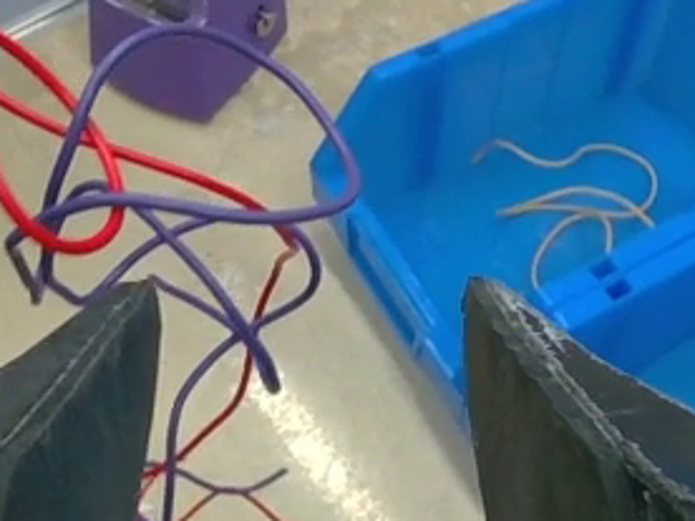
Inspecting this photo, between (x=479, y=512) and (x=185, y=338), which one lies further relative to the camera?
(x=185, y=338)

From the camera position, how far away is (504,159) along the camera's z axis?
1.908ft

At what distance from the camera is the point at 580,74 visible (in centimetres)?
56.4

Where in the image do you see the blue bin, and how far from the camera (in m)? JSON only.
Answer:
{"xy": [598, 28], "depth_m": 0.535}

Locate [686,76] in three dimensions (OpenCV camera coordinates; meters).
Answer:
(0.194, -0.106, 0.568)

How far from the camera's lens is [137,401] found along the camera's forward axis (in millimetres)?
130

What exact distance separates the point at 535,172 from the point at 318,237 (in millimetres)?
132

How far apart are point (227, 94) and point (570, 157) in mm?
209

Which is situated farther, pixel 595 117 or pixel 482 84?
pixel 595 117

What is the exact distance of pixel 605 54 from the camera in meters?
0.56

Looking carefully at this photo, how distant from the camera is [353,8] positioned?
649 mm

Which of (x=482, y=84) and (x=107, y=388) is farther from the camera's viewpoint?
(x=482, y=84)

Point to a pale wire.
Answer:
(577, 192)

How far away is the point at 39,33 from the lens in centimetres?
64.3

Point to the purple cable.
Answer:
[212, 217]

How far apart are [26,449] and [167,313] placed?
460 millimetres

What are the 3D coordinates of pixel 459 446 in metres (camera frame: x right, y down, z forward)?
(0.055, 0.091, 0.500)

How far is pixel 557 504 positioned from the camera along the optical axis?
0.09 metres

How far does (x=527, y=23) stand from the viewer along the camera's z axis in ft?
1.64

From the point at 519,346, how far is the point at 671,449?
0.099 feet
